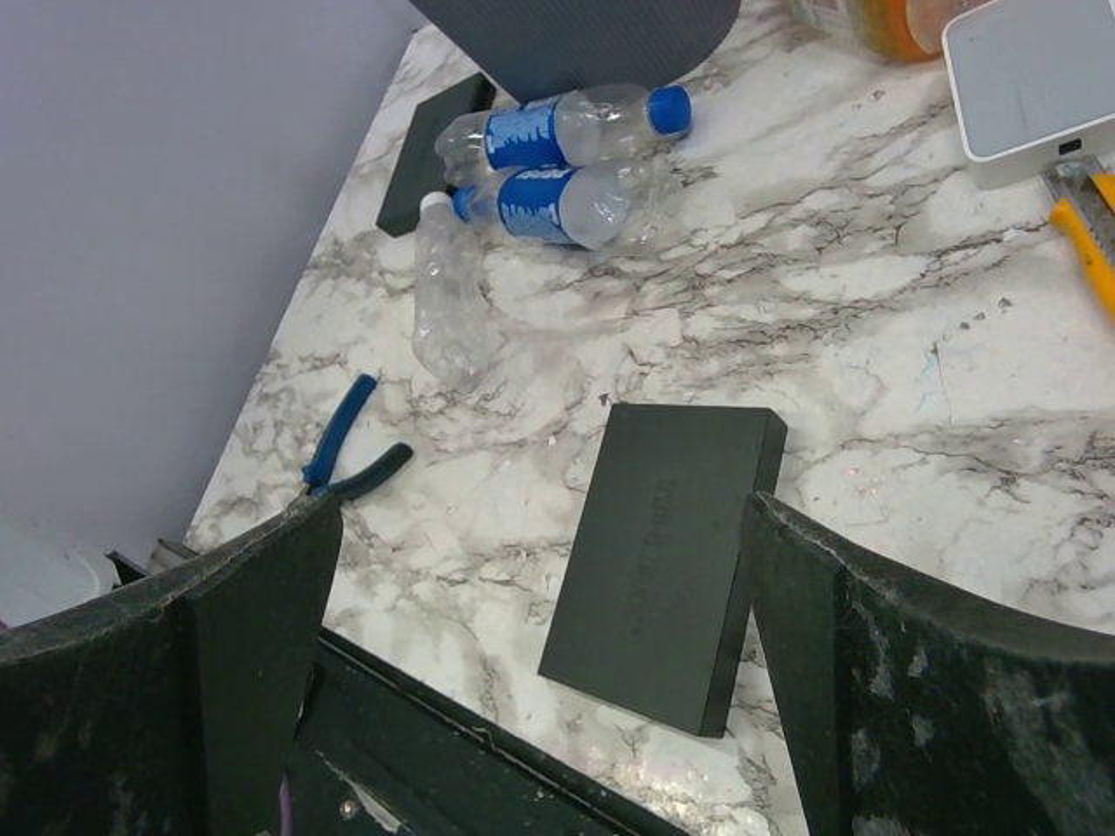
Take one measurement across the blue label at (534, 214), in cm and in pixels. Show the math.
True size ≈ 4.6 cm
Edge pixels: (533, 238), (537, 172)
Apparent size = √((537 - 533)² + (238 - 172)²) = 66 px
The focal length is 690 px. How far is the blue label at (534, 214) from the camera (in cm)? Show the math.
Depth = focal length · true size / apparent size = 690 · 4.6 / 66 = 48.1 cm
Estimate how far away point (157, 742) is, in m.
0.08
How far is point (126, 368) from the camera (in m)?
0.73
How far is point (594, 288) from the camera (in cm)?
48.9
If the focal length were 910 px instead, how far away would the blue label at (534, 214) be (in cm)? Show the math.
Depth = focal length · true size / apparent size = 910 · 4.6 / 66 = 63.4 cm
